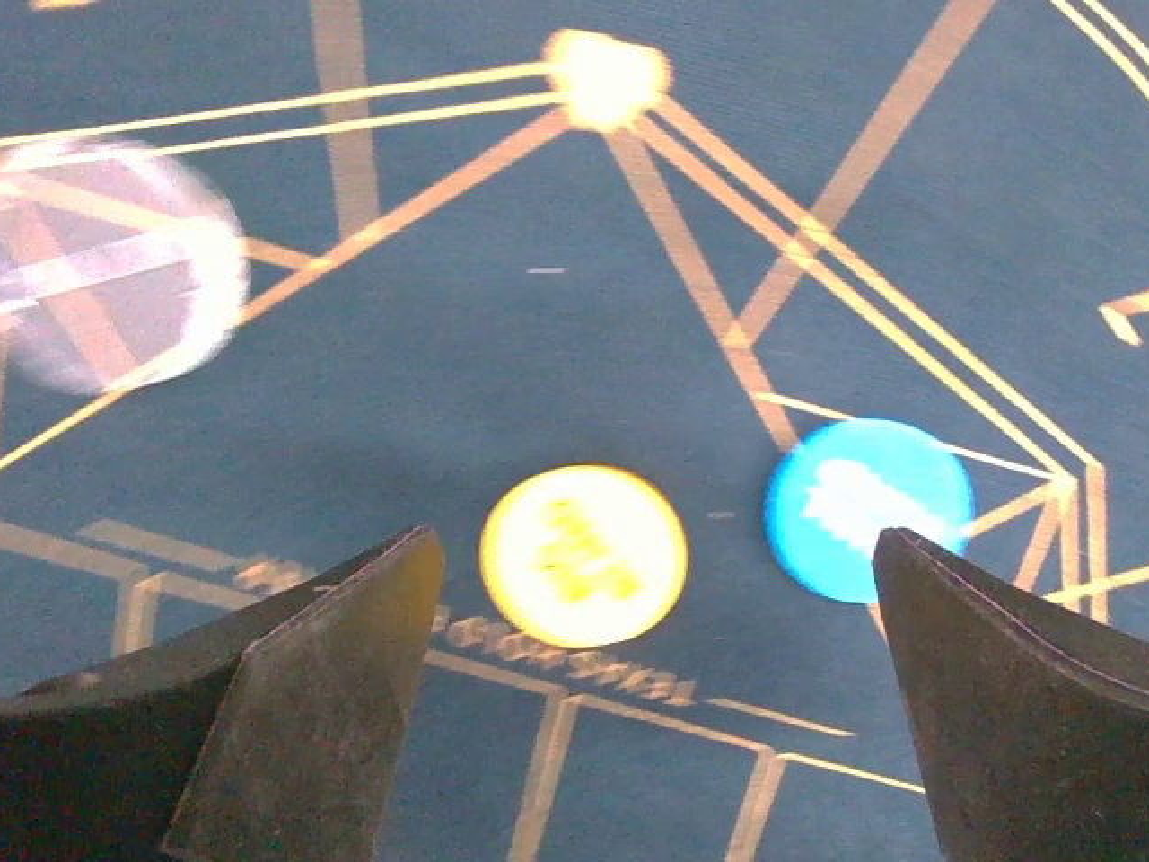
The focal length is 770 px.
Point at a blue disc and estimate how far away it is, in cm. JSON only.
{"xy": [873, 476], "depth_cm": 20.0}
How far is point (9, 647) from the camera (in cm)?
22.6
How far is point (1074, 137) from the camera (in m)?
0.187
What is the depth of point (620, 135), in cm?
19.1
